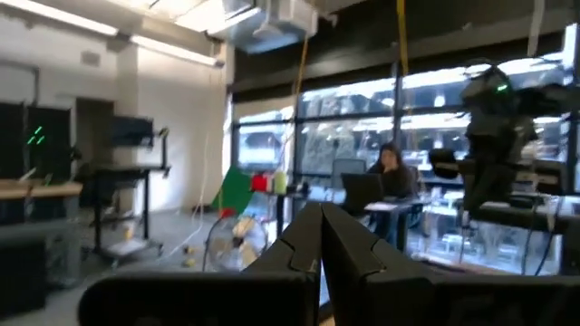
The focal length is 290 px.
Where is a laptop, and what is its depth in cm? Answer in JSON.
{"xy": [363, 185], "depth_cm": 238.2}
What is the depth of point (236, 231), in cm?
266.4
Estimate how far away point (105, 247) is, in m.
2.812
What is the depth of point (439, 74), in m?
3.149
